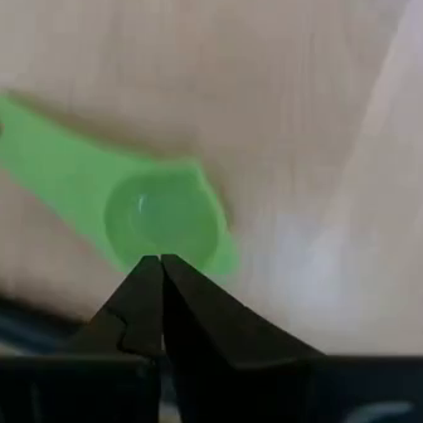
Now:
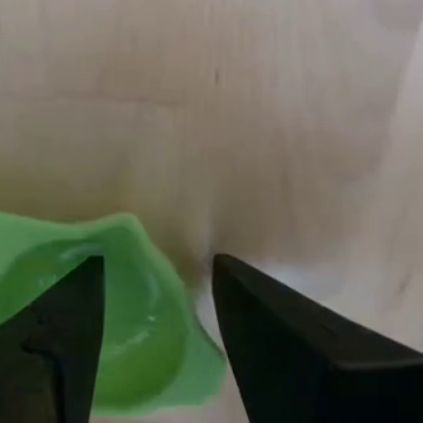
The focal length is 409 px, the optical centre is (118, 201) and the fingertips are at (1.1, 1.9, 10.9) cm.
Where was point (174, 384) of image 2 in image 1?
[210, 261]
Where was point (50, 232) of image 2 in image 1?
[142, 170]
